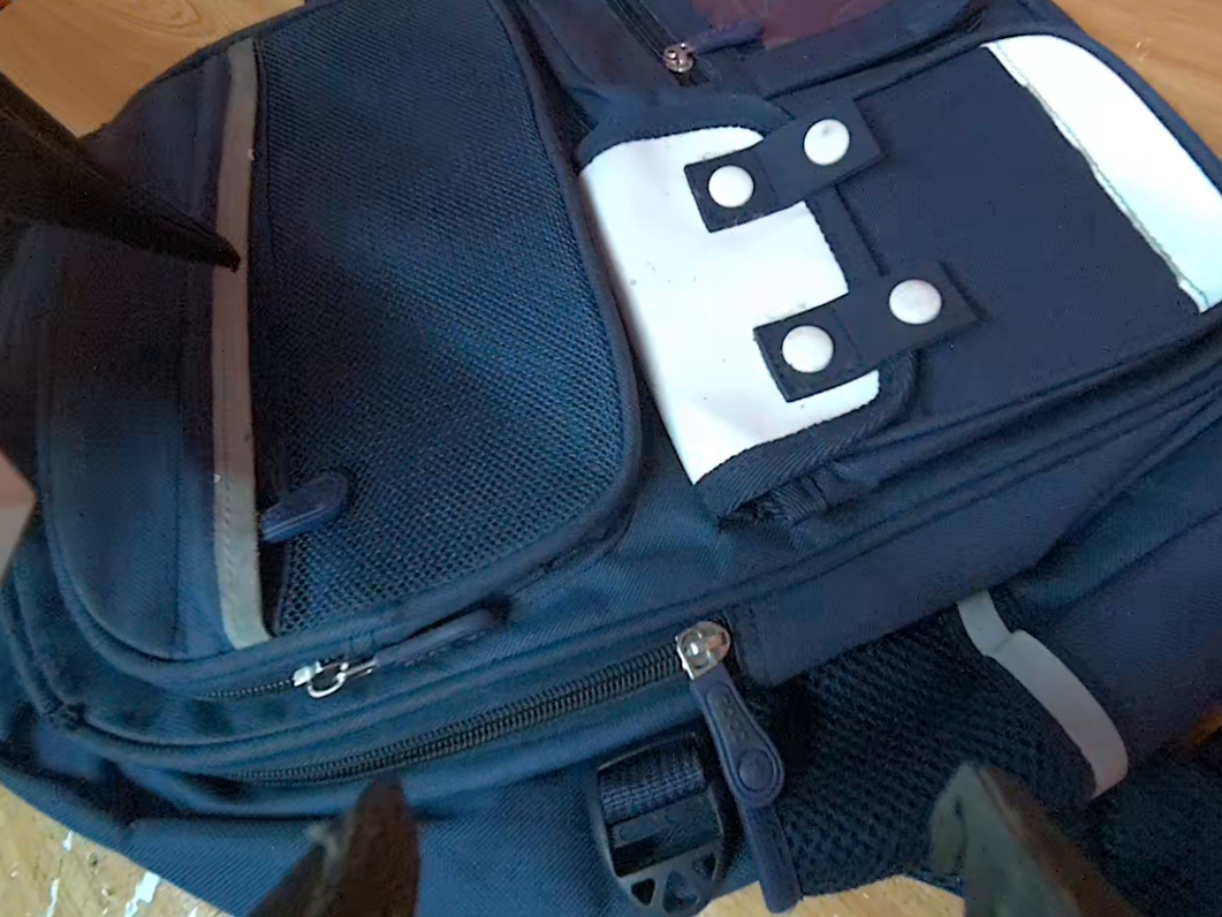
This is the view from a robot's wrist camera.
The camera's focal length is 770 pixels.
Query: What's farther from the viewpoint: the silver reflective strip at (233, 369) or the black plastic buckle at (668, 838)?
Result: That would be the silver reflective strip.
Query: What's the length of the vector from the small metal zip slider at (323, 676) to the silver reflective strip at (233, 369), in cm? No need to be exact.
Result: Estimated: 9 centimetres.
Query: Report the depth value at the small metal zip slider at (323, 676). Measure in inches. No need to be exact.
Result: Close to 7 inches.
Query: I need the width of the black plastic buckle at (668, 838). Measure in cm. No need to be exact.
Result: About 3 centimetres across.
